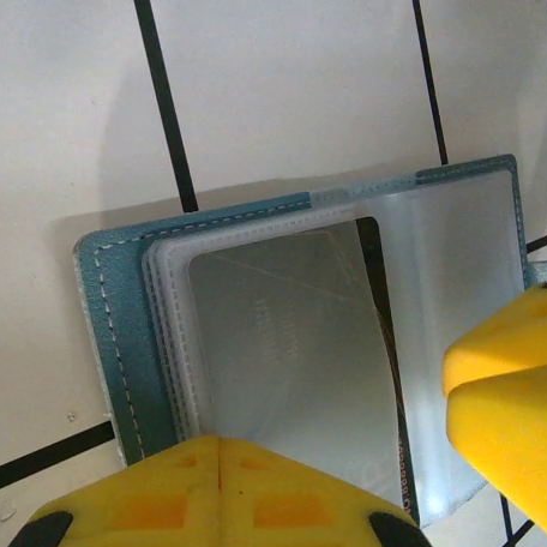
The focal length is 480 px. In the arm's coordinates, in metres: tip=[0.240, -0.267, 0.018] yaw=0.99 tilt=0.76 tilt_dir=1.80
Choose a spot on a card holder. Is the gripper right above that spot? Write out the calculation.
Card holder: pixel (107, 312)
Going straight down, the gripper lands at: (186, 450)
Offset right in the picture ≈ -0.020 m
Offset up in the picture ≈ 0.030 m
Picture right, in the arm's axes = (cos(yaw), sin(yaw)) = (cos(0.99), sin(0.99)) = (0.549, 0.836)
Picture up, in the arm's axes = (-sin(yaw), cos(yaw)) = (-0.836, 0.549)
Move = offset right × picture right + offset up × picture up = -0.020 × (0.549, 0.836) + 0.030 × (-0.836, 0.549) = (-0.036, 0.000) m
New position = tip + move = (0.240, -0.267) + (-0.036, 0.000) = (0.204, -0.267) m
Length of the move = √((-0.036)² + 0.000²) = 0.036 m
Lined up (within 0.02 m)? 0.036 ≥ 0.02, so no
